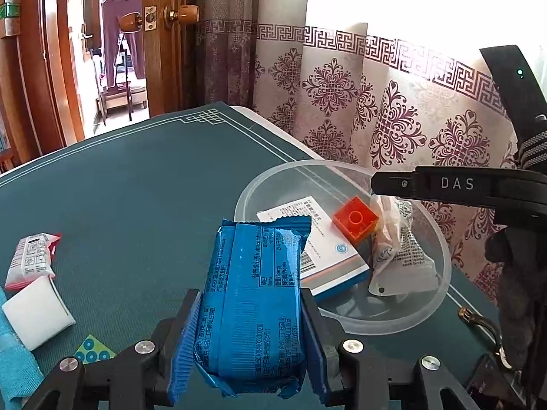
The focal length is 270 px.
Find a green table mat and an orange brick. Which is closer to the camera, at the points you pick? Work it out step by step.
Green table mat: at (119, 203), depth ≈ 29.4 cm
Orange brick: at (356, 220), depth ≈ 23.1 cm
Compare the depths: 23.1 < 29.4
Closer to the camera: orange brick
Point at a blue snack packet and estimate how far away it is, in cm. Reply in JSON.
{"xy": [256, 303], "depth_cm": 10.6}
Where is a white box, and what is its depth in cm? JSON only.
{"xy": [330, 264], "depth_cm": 21.7}
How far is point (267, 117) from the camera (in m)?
0.775
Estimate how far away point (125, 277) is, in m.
0.222
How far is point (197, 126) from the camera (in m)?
0.455
